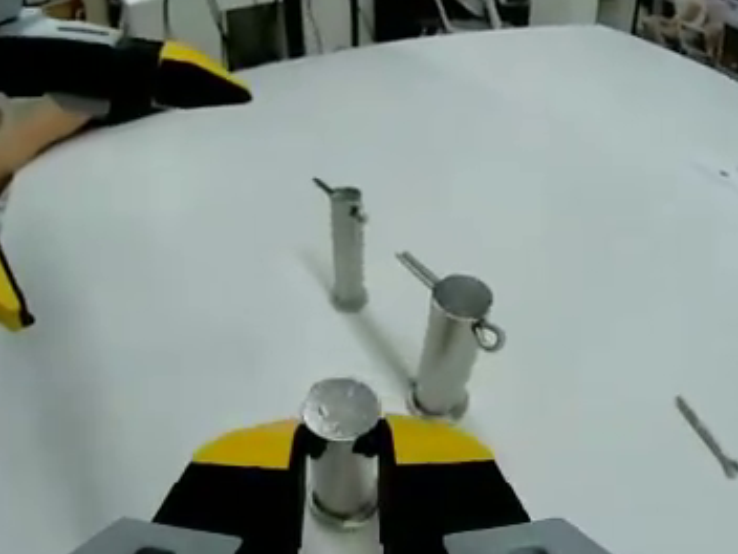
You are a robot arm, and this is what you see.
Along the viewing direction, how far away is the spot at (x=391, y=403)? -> approximately 17.8 centimeters
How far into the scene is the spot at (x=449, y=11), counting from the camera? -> approximately 198.1 centimeters
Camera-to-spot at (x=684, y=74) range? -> approximately 60.0 centimeters
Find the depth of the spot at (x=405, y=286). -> approximately 22.8 centimeters
